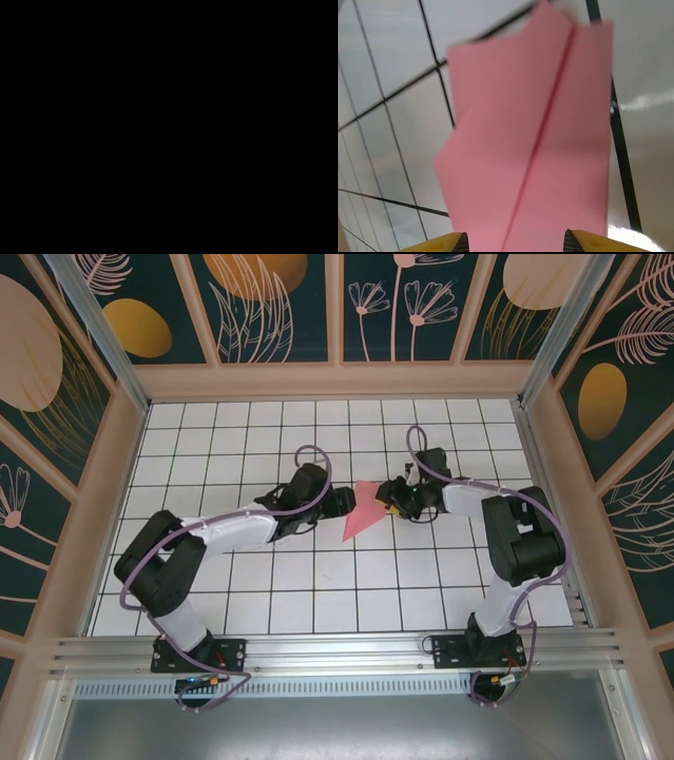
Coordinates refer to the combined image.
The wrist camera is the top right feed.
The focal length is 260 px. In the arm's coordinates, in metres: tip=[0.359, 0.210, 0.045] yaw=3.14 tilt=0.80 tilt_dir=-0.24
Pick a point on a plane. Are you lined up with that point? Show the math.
Plane: at (531, 152)
Where the gripper would land, going straight down: (567, 210)
Error right in the image ≈ -0.020 m
Error up in the image ≈ 0.022 m
Image right, in the arm's axes = (cos(yaw), sin(yaw)) = (cos(3.14), sin(3.14)) = (-1.000, 0.002)
Image up, in the arm's axes = (-sin(yaw), cos(yaw)) = (-0.002, -1.000)
Move = error right · image right + error up · image up = -0.020 · (-1.000, 0.002) + 0.022 · (-0.002, -1.000) = (0.020, -0.022) m
New position = tip + move = (0.359, 0.210) + (0.020, -0.022) = (0.379, 0.188) m
Length of the move = √(0.020² + (-0.022)²) = 0.030 m
Lined up (within 0.02 m)? 0.030 ≥ 0.02, so no
